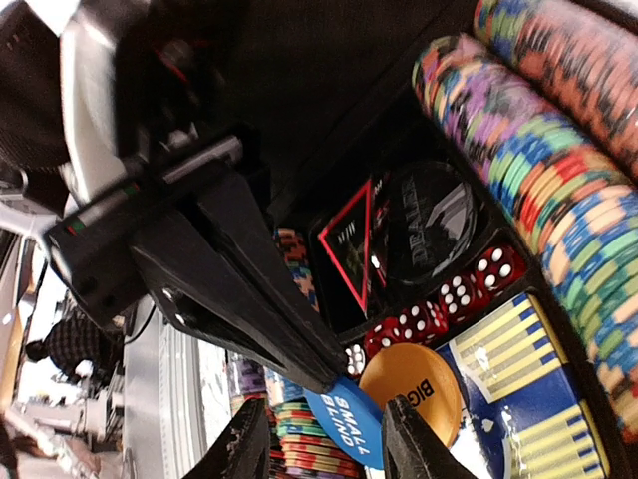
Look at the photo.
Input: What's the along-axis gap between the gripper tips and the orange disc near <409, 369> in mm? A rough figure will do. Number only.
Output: 22
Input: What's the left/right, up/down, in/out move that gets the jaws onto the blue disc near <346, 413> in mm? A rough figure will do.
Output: 8 to the right; 17 down; 11 forward
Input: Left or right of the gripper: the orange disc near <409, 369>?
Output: right
